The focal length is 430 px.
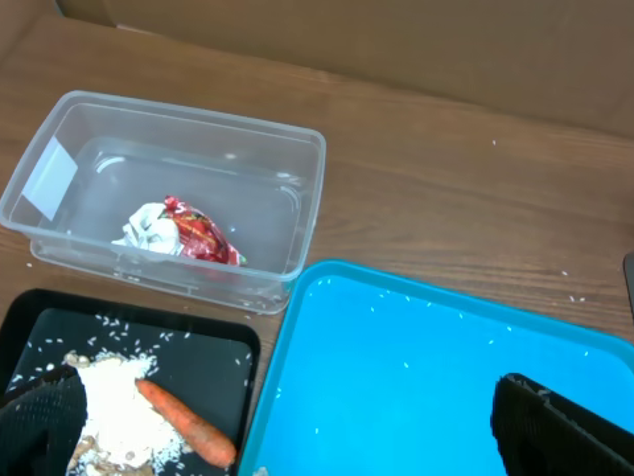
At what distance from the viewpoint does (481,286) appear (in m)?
0.54

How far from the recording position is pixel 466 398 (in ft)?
1.55

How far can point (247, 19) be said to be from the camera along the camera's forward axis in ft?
2.09

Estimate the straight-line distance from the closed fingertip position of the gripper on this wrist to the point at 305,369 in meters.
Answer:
0.39

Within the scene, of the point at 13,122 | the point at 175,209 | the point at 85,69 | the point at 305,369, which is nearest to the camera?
the point at 305,369

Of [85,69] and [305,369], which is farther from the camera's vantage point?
[85,69]

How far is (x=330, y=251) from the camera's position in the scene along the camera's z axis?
54.0cm

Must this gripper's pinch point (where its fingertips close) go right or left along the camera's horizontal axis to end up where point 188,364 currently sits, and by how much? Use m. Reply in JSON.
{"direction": "left", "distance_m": 0.133}

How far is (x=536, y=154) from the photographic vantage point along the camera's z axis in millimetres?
645

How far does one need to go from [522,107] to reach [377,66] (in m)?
0.23

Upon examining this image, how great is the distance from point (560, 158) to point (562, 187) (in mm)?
52

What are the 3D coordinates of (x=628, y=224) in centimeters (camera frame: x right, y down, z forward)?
(42.1, -1.9, 60.4)

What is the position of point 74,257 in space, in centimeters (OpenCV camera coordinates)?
(-28.5, 2.3, 48.5)

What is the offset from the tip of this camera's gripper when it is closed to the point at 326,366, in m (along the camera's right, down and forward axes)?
(0.017, 0.107, 0.376)

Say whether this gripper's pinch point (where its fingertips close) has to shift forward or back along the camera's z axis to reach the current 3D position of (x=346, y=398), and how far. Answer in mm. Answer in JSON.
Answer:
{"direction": "forward", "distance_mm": 363}

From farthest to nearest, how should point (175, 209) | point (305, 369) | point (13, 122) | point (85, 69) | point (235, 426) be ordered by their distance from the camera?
1. point (85, 69)
2. point (13, 122)
3. point (175, 209)
4. point (305, 369)
5. point (235, 426)

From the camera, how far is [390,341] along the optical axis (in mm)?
491

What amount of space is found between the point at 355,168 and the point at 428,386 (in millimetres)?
297

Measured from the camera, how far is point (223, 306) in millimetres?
492

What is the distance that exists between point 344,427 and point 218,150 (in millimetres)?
355

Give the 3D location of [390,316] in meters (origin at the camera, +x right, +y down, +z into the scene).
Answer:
(0.084, 0.092, 0.505)

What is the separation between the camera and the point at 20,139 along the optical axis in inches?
22.55

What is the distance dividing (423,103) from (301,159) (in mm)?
260

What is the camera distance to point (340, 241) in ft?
1.80

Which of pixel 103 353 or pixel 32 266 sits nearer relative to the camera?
pixel 103 353

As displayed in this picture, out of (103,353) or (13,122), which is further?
(13,122)

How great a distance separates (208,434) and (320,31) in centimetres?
55.1
